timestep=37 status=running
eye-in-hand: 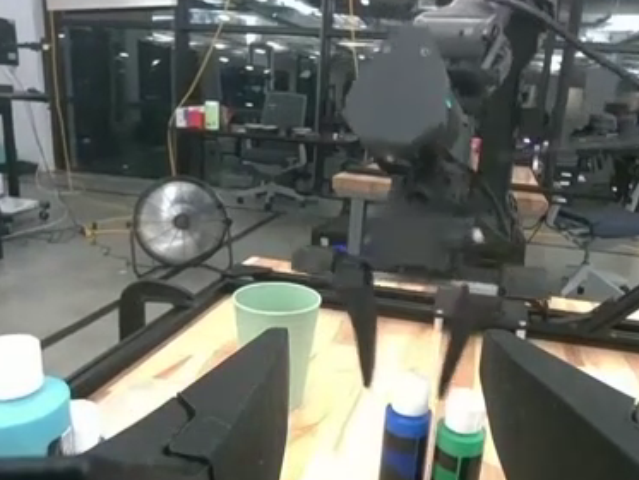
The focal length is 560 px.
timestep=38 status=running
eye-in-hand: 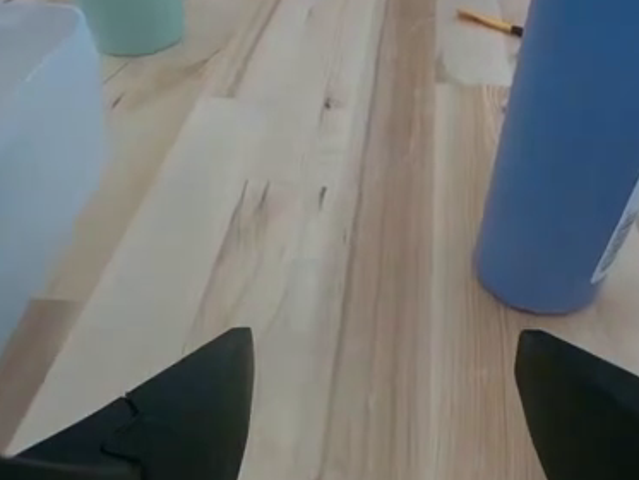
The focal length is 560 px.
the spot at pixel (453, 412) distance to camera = 0.2 m
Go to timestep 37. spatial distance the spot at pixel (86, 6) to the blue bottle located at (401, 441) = 5.3 m
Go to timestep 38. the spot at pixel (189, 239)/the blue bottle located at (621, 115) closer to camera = the blue bottle located at (621, 115)
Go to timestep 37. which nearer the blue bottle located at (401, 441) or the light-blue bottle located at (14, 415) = the light-blue bottle
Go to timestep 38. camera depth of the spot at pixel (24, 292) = 0.2 m
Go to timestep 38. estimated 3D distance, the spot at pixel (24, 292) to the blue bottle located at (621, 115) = 0.2 m
